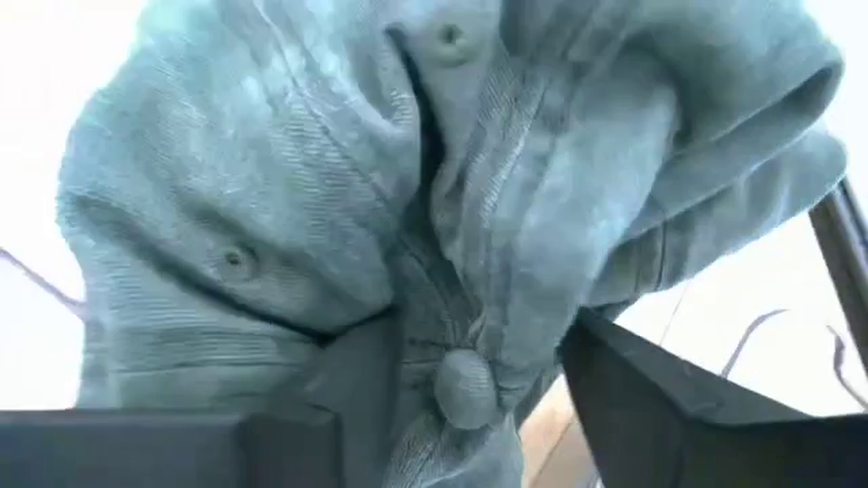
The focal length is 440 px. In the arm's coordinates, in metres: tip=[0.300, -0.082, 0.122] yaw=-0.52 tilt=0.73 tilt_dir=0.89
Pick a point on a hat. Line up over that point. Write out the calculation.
Hat: pixel (408, 204)
Going straight down, the gripper lands at: (477, 321)
Gap right in the picture ≈ -0.021 m
Gap up in the picture ≈ 0.016 m
Picture right, in the arm's axes = (cos(yaw), sin(yaw)) = (cos(-0.52), sin(-0.52)) = (0.868, -0.497)
Picture up, in the arm's axes = (-sin(yaw), cos(yaw)) = (0.497, 0.868)
Move = gap right * picture right + gap up * picture up = -0.021 * (0.868, -0.497) + 0.016 * (0.497, 0.868) = (-0.010, 0.024) m
Goal = tip + move = (0.300, -0.082) + (-0.010, 0.024) = (0.290, -0.058) m
Length of the move = sqrt((-0.010)^2 + 0.024^2) = 0.026 m
Lined up before the move (within 0.02 m)? 0.026 >= 0.02, so no
